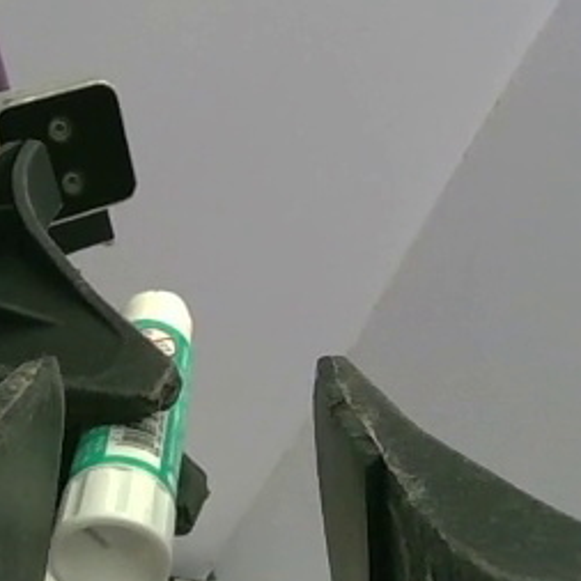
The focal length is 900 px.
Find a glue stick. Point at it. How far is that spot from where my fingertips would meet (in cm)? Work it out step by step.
Where the fingertips would meet: at (187, 379), depth ≈ 14.9 cm
Glue stick: at (129, 448), depth ≈ 15.3 cm
Ahead = object depth - fingertip depth = 15.3 - 14.9 = 0.4 cm
Right of the fingertips ≈ -1.0 cm
Down from the fingertips ≈ 1.2 cm
Total distance = sqrt(ahead^2 + right^2 + down^2) = sqrt(0.4^2 + (-1.0)^2 + 1.2^2) = 1.6 cm
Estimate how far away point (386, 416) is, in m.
0.114
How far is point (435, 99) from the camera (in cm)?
79.5
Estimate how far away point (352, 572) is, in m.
0.105
